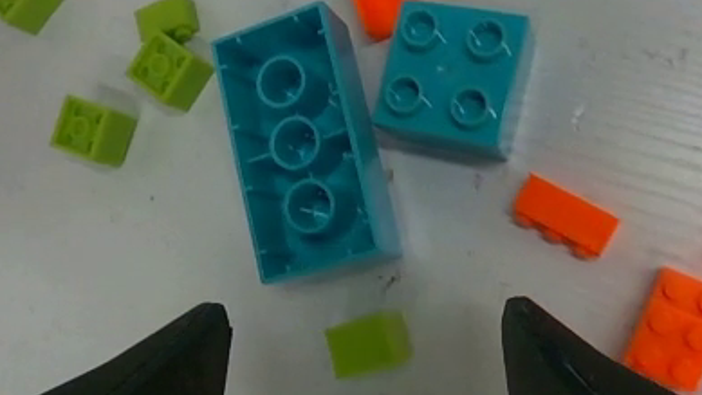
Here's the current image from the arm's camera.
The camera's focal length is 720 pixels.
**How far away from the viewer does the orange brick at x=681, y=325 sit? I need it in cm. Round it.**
Approx. 16 cm

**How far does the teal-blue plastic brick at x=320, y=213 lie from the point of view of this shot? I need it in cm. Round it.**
Approx. 18 cm

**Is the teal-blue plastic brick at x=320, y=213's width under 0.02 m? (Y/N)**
N

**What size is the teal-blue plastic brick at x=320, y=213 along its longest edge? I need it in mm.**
Approx. 63 mm

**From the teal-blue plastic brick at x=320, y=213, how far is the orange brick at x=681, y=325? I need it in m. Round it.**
Approx. 0.09 m

